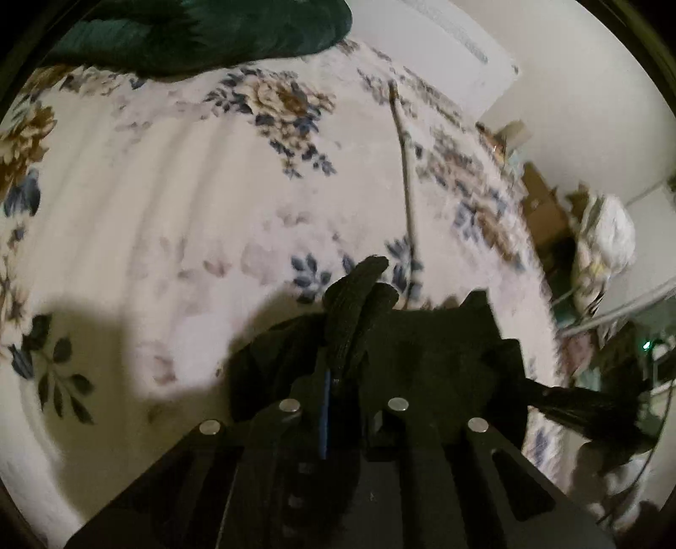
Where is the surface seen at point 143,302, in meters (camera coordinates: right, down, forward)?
(-0.119, 0.010, 0.124)

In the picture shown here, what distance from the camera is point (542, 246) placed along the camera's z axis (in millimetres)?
1369

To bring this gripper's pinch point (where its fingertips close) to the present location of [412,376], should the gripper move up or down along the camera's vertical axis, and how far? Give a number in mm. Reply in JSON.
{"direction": "down", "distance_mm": 36}

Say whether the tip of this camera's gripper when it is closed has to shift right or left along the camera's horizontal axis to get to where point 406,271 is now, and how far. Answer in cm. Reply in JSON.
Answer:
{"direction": "right", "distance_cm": 6.7}

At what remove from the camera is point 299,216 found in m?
0.210

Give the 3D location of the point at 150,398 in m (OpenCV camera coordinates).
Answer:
(-0.108, 0.064, 0.108)

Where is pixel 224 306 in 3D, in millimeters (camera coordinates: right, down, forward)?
(-73, 13, 153)

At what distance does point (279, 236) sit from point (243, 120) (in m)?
0.145

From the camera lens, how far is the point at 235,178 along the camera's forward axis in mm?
189

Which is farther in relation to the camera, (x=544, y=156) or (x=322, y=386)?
(x=544, y=156)

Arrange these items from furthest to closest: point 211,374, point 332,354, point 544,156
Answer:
point 544,156 > point 211,374 > point 332,354

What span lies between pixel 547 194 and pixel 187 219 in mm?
1711

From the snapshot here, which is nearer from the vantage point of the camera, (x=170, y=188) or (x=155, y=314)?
(x=155, y=314)

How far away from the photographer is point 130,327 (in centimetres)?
11.5

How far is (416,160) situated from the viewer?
369 millimetres

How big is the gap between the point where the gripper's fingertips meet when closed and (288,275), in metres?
0.078

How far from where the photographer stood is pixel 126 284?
12.1 cm

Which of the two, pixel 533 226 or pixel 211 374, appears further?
pixel 533 226

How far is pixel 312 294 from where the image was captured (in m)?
0.190

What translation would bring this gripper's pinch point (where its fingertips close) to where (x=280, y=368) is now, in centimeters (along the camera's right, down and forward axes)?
(-3.3, 1.1, 0.7)

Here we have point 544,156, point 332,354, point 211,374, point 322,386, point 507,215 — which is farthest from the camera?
point 544,156

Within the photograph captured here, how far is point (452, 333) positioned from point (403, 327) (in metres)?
0.053

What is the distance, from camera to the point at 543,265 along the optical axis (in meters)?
1.427

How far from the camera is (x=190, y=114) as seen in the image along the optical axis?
0.184 meters

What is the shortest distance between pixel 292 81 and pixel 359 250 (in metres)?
0.291

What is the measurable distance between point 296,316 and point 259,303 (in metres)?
0.028
